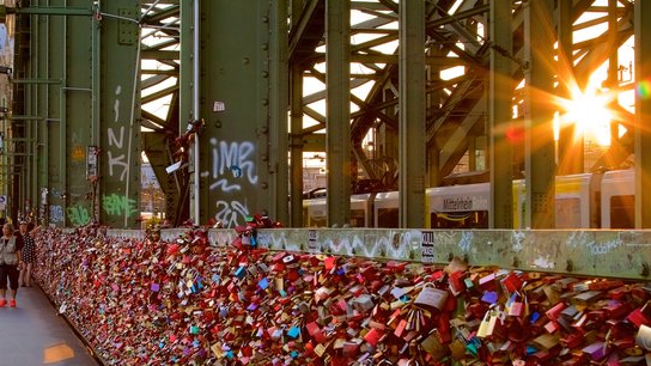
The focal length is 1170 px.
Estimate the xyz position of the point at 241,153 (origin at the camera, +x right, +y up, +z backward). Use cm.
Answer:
(-91, 32, -1263)

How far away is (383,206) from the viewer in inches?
1192

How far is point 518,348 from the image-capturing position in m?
3.34

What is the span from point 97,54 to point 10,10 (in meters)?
2.36

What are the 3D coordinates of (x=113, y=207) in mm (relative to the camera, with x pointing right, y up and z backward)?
(-4033, -470, -22069)

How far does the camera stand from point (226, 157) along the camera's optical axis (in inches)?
495

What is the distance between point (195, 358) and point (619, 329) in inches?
210

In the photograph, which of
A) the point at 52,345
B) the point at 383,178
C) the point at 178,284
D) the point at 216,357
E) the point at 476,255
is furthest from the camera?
the point at 383,178

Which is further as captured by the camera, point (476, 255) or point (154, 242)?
point (154, 242)

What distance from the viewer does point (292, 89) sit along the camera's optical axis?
28.9m

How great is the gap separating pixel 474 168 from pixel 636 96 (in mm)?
24280

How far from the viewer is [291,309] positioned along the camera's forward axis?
565 centimetres

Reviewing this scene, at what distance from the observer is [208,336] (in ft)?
24.7

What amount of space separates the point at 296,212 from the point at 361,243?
2304cm

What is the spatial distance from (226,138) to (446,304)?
29.2ft

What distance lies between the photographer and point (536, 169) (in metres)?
12.6

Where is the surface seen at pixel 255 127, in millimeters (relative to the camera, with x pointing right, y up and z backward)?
(-758, 602, -12644)

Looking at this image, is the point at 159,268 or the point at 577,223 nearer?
the point at 159,268

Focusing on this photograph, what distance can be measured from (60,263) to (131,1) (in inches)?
200

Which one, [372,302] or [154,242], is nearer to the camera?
[372,302]

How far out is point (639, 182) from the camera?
38.5 ft

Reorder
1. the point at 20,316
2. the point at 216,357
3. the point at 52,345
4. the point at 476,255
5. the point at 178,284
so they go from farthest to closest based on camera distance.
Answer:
the point at 20,316, the point at 52,345, the point at 178,284, the point at 216,357, the point at 476,255

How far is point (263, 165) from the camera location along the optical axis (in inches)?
499
